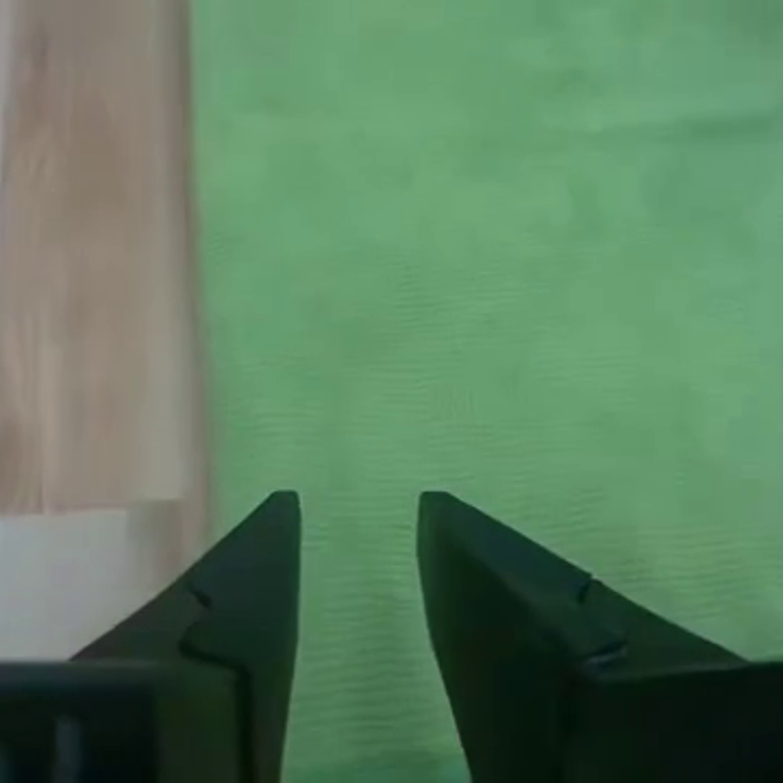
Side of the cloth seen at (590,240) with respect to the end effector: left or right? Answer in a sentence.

The cloth seen at (590,240) lies to the gripper's right.

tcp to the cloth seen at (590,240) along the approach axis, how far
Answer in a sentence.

Ignoring sideways offset, the cloth seen at (590,240) is ahead of the fingertips along the approach axis by 0.082 metres.

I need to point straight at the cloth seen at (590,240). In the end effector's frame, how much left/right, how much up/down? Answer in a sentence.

The in-plane displacement from the gripper axis to the cloth seen at (590,240) amounts to 0.063 metres right and 0.030 metres up.

